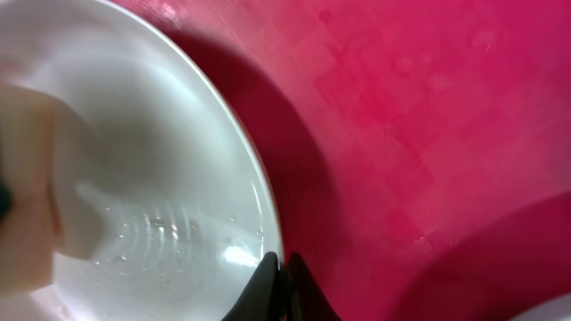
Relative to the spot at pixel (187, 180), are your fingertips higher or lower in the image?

lower

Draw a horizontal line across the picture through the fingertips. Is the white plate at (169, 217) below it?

no

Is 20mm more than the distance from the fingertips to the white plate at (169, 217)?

no

